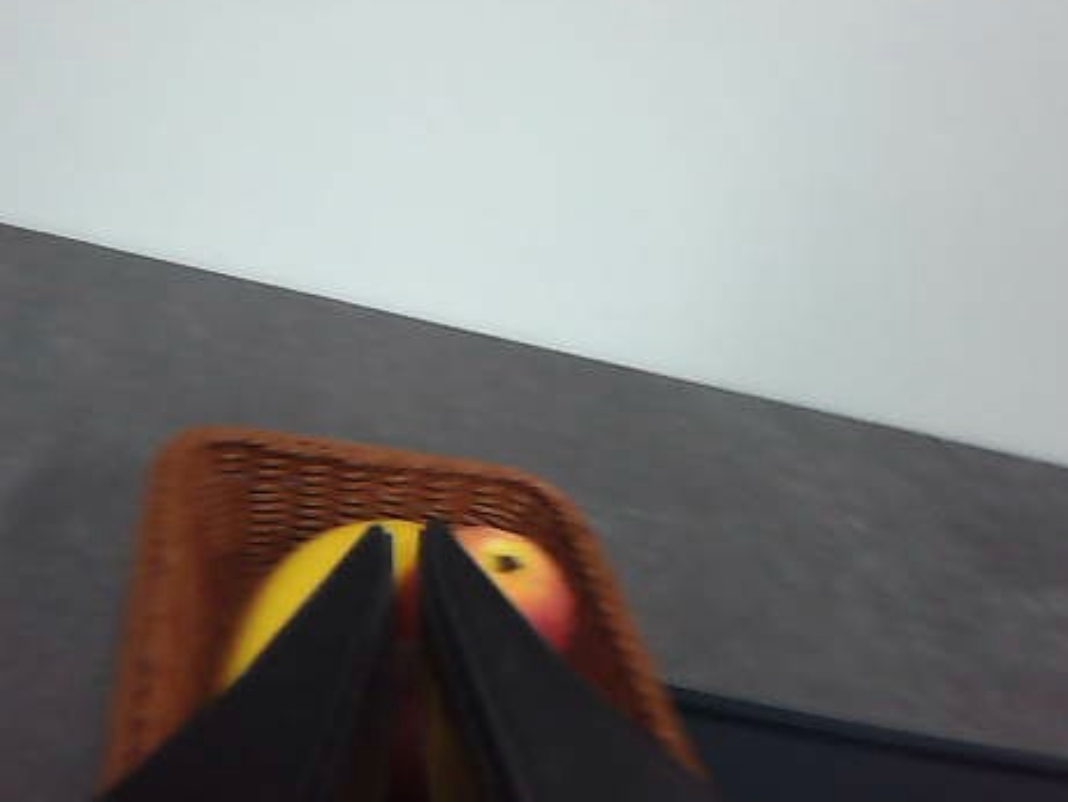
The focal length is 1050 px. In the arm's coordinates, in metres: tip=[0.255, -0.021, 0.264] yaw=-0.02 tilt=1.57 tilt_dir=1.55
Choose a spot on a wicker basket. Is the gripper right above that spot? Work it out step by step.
Wicker basket: pixel (237, 497)
Spot straight below the gripper: below the picture
Gap right in the picture ≈ -0.031 m
Gap up in the picture ≈ 0.304 m
Picture right, in the arm's axes = (cos(yaw), sin(yaw)) = (cos(-0.02), sin(-0.02)) = (1.000, -0.020)
Picture up, in the arm's axes = (-sin(yaw), cos(yaw)) = (0.020, 1.000)
Move = gap right × picture right + gap up × picture up = -0.031 × (1.000, -0.020) + 0.304 × (0.020, 1.000) = (-0.025, 0.305) m
Goal = tip + move = (0.255, -0.021) + (-0.025, 0.305) = (0.230, 0.284) m
Length of the move = √((-0.025)² + 0.305²) = 0.306 m
Lined up (within 0.02 m)? 0.306 ≥ 0.02, so no
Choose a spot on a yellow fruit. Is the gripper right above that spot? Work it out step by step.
Yellow fruit: pixel (267, 608)
Spot straight below the gripper: below the picture
Gap right in the picture ≈ -0.007 m
Gap up in the picture ≈ 0.224 m
Picture right, in the arm's axes = (cos(yaw), sin(yaw)) = (cos(-0.02), sin(-0.02)) = (1.000, -0.020)
Picture up, in the arm's axes = (-sin(yaw), cos(yaw)) = (0.020, 1.000)
Move = gap right × picture right + gap up × picture up = -0.007 × (1.000, -0.020) + 0.224 × (0.020, 1.000) = (-0.003, 0.224) m
Goal = tip + move = (0.255, -0.021) + (-0.003, 0.224) = (0.252, 0.203) m
Length of the move = √((-0.003)² + 0.224²) = 0.224 m
Lined up (within 0.02 m)? 0.224 ≥ 0.02, so no
